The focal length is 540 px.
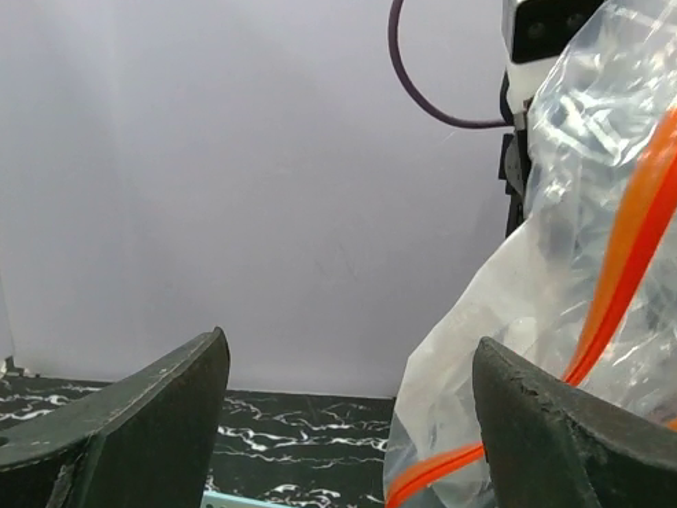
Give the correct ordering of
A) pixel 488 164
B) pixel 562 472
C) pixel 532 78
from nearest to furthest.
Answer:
1. pixel 562 472
2. pixel 532 78
3. pixel 488 164

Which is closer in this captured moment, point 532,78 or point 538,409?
point 538,409

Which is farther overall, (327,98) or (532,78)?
(327,98)

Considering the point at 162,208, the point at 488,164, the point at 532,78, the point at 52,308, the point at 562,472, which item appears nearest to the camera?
the point at 562,472

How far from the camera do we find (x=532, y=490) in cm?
9.8

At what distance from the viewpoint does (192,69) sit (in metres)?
0.77

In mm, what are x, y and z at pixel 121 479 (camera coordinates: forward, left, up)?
(86, 35, -37)

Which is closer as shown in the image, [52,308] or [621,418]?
[621,418]

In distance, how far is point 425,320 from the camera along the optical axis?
83.8 centimetres

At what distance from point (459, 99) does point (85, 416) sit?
71.9 centimetres

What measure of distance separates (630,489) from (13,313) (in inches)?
41.46

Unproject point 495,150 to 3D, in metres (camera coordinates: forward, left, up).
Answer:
(0.750, -0.218, 0.144)

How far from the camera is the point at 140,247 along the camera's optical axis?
2.822ft

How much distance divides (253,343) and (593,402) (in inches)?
32.14

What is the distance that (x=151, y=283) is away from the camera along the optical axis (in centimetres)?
87.4

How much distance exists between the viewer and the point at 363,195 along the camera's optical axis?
792 millimetres

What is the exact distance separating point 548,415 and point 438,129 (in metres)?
0.70

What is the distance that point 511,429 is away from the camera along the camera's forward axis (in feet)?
0.36

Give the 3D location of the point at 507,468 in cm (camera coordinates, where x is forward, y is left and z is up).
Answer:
(11.4, -3.7, -4.7)

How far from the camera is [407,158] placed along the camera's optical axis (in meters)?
0.77

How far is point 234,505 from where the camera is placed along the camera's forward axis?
1.631 feet

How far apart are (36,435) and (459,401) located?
14.8 cm

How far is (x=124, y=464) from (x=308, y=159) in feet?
2.36
